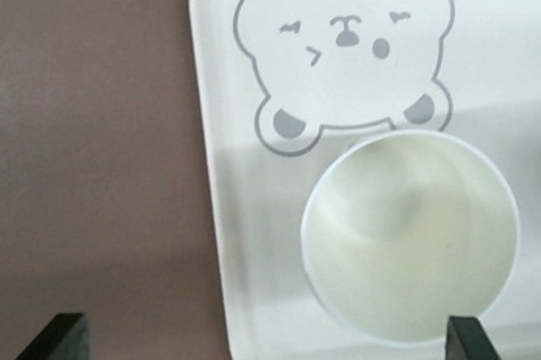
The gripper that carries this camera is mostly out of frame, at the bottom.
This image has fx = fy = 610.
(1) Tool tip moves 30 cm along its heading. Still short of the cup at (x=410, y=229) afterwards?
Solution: No
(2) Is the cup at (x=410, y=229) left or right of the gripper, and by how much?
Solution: That's 6.0 cm to the right.
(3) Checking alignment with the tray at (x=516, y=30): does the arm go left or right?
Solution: Pretty sure it's right.
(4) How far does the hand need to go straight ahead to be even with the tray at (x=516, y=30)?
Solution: Roughly 12.9 cm.
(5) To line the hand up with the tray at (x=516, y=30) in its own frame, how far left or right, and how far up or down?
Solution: Shift 11.0 cm to the right and 9.3 cm up.
